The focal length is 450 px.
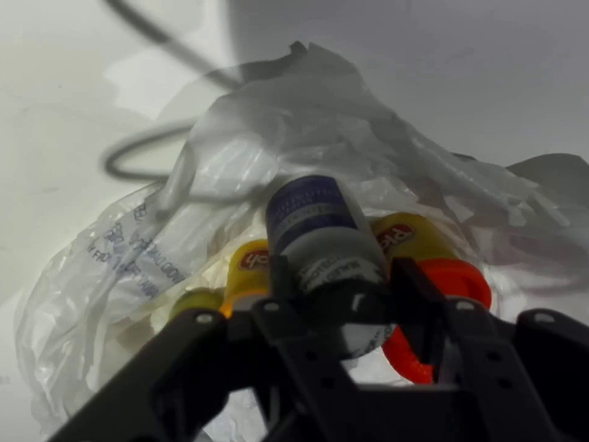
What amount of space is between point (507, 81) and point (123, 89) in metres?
0.173

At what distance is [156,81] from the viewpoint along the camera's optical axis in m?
0.197

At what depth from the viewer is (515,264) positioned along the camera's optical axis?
9.29 inches

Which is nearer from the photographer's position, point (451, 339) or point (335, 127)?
point (451, 339)

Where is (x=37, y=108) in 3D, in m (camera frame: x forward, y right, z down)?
(0.198, -0.118, -0.051)

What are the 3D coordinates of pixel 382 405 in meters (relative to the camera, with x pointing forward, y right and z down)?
(0.091, 0.017, 0.037)

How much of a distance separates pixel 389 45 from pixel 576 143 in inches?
4.30

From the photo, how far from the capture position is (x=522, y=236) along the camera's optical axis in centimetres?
22.5

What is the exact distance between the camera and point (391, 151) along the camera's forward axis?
210 mm

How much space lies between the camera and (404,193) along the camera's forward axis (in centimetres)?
22.2

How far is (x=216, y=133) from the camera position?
7.77 inches

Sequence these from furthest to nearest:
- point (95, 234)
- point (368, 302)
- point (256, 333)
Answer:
point (95, 234) → point (368, 302) → point (256, 333)

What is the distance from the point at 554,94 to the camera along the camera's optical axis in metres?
0.217

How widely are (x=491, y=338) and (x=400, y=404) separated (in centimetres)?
3.0

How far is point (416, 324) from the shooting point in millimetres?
145

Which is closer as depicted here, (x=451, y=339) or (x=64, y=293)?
(x=451, y=339)

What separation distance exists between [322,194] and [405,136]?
0.048 m

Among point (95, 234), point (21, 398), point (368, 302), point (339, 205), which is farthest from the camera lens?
point (21, 398)

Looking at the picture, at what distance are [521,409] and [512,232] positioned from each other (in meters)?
0.159

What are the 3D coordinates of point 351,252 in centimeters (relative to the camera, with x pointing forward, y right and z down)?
(16.8, 2.1, 1.2)

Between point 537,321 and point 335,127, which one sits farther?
point 335,127

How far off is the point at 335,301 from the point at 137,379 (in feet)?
0.270

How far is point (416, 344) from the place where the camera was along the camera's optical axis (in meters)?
0.145
